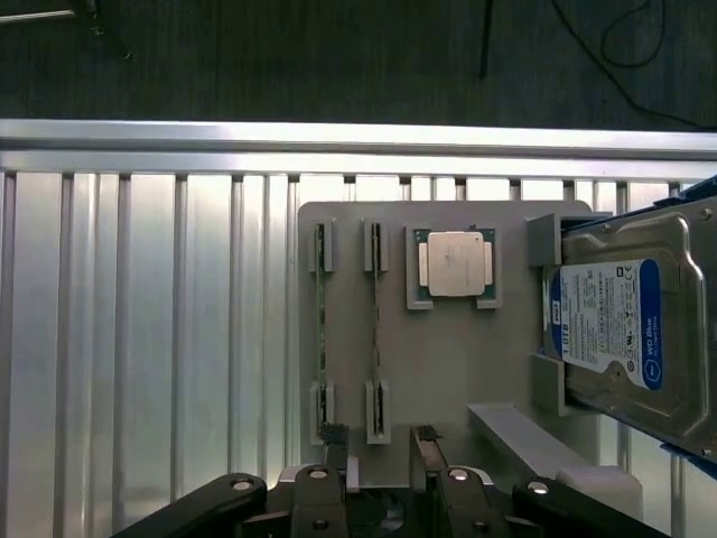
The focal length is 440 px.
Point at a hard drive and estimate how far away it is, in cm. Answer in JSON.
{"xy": [631, 299], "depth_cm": 21.0}
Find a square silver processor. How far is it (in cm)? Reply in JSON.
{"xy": [456, 252], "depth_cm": 29.4}
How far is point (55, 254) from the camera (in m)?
0.31
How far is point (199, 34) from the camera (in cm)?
115.5
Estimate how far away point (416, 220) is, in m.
0.31
